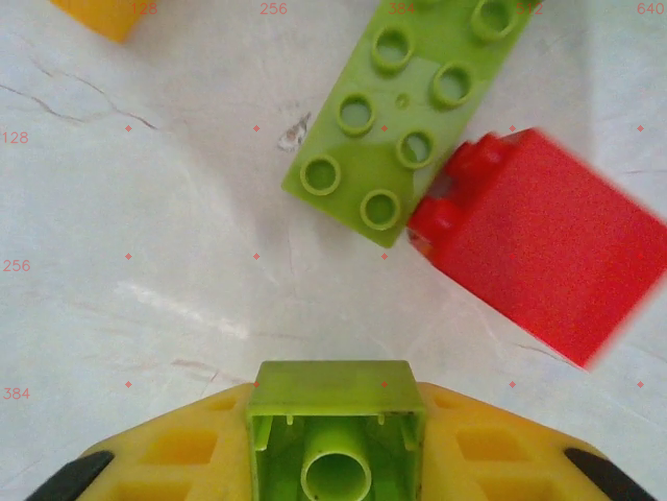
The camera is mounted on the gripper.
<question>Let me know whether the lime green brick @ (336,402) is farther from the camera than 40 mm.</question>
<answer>Yes.</answer>
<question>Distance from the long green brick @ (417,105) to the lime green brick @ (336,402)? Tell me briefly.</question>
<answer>67 mm</answer>
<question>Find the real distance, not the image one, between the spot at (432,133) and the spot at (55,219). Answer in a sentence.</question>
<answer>I'd say 104 mm.</answer>
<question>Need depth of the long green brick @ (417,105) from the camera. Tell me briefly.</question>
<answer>93 mm or so.</answer>
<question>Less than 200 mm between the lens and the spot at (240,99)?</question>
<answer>Yes.</answer>
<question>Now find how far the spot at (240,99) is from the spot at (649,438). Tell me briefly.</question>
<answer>146 mm or so.</answer>
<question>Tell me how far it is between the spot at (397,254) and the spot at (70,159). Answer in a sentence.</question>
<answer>The distance is about 93 mm.</answer>
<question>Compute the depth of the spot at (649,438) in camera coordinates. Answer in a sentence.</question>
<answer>I'd estimate 115 mm.</answer>
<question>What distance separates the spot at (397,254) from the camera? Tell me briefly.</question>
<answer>Roughly 110 mm from the viewpoint.</answer>
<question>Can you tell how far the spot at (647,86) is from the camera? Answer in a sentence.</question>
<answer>I'd say 101 mm.</answer>
